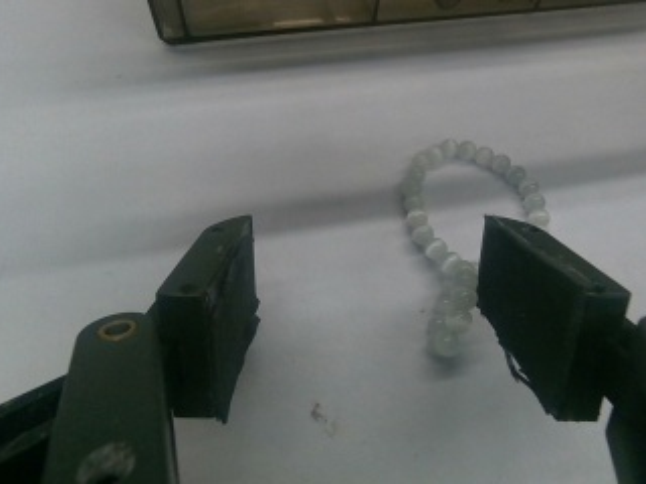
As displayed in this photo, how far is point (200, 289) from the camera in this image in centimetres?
6.5

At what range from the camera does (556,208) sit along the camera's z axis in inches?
5.25

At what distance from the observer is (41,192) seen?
4.88 inches

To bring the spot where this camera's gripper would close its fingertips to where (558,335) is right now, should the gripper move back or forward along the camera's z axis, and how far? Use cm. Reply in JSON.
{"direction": "back", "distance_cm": 4.3}

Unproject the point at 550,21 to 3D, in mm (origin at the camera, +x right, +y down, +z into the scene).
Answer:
(98, -96, 188)

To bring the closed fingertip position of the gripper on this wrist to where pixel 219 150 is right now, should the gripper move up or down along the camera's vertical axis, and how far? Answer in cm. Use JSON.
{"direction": "up", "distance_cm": 3.5}

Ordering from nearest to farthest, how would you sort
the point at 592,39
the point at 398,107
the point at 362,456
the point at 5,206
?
the point at 362,456 → the point at 5,206 → the point at 398,107 → the point at 592,39

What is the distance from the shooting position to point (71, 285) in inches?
4.30

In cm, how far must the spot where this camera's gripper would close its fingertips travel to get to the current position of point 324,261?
1.1

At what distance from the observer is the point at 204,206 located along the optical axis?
0.411ft

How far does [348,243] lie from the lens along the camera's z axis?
12.2cm

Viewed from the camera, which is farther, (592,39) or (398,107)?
(592,39)

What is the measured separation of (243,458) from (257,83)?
0.12m

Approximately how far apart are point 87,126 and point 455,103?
125 millimetres

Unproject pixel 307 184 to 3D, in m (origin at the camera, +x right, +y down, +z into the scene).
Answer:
(-0.005, -0.017, 0.132)

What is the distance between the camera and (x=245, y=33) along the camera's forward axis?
0.541ft

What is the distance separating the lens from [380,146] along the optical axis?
14.2 centimetres

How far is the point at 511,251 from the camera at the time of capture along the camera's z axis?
8.2 centimetres

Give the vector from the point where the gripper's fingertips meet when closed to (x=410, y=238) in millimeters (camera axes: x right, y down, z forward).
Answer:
(15, -7, 11)

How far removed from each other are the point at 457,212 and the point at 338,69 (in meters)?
0.07

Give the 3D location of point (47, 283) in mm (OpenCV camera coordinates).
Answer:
(-69, 10, 109)

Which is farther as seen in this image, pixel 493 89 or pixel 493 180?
pixel 493 89

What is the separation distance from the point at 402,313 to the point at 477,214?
41 mm

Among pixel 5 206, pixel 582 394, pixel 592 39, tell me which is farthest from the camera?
pixel 592 39

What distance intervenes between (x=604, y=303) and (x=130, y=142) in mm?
132

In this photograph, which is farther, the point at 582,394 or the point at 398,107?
the point at 398,107

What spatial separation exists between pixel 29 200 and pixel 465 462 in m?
0.13
